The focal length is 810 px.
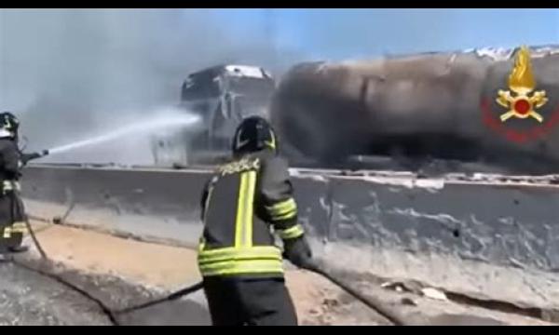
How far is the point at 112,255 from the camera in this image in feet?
30.7

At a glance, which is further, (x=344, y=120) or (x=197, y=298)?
(x=344, y=120)

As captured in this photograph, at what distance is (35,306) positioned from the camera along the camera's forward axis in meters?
6.54

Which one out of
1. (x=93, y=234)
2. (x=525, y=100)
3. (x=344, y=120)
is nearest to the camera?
(x=525, y=100)

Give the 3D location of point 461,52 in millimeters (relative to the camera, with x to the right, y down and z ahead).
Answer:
(1859, -1175, 8312)

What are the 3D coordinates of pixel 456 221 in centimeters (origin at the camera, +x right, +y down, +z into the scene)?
(139, 43, 637)

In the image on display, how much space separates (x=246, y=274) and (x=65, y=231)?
8.47m

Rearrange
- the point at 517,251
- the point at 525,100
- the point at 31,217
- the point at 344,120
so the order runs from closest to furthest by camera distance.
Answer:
the point at 517,251, the point at 525,100, the point at 344,120, the point at 31,217

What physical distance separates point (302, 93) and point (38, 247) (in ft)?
11.8

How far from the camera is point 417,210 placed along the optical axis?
6664 mm

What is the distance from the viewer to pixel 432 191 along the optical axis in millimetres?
6582

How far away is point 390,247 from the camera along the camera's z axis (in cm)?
682

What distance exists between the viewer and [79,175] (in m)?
12.1

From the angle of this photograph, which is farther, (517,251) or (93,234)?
(93,234)

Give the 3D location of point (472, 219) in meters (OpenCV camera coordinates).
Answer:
(1.49, 0.40, 6.26)

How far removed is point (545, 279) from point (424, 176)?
2.31 m

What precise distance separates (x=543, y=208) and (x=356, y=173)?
7.68ft

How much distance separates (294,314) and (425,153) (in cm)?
475

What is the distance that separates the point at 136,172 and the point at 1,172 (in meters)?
1.98

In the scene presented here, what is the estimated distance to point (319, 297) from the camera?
651cm

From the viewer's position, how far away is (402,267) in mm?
6672

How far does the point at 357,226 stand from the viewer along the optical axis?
23.4ft
